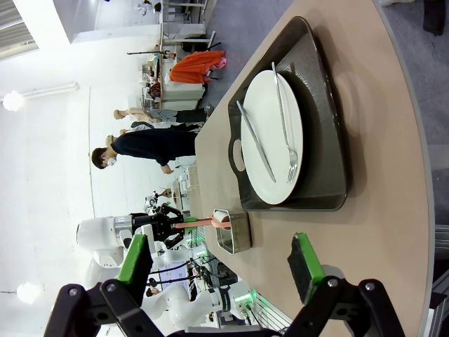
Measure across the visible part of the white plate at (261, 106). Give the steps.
True size ≈ 25.1 cm
Edge pixels: (272, 72), (272, 203)
Size in the image = 203 - 72 = 131 px
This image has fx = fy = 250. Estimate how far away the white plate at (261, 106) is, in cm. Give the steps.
Depth = focal length × true size / size in the image = 250 × 25.1 / 131 = 47.9 cm
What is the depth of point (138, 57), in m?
3.869
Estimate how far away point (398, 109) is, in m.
0.224
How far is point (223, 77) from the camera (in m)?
3.360
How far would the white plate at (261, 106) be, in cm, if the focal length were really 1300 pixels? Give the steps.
Depth = focal length × true size / size in the image = 1300 × 25.1 / 131 = 249.1 cm
